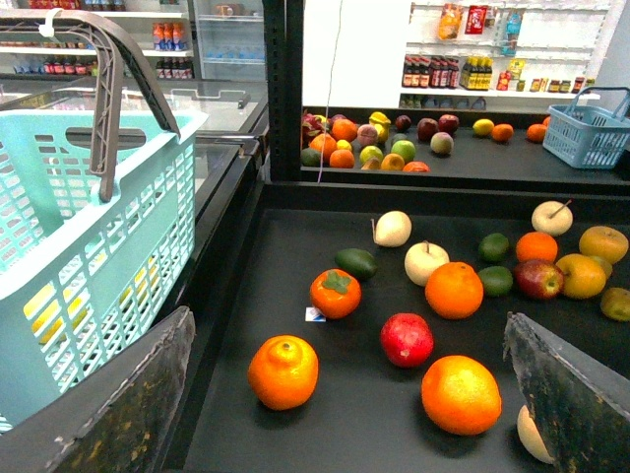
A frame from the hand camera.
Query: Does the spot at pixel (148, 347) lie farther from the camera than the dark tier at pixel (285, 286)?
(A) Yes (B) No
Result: (B)
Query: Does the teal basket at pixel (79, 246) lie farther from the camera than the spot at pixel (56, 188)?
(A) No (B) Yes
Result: (A)
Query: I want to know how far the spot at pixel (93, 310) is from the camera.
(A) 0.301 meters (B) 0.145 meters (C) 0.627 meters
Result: (A)
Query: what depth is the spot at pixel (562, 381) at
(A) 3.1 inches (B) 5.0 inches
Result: (A)
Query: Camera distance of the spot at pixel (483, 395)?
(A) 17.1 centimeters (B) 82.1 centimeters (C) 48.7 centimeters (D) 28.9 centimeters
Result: (C)
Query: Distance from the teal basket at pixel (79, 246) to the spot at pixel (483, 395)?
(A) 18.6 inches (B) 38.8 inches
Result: (A)
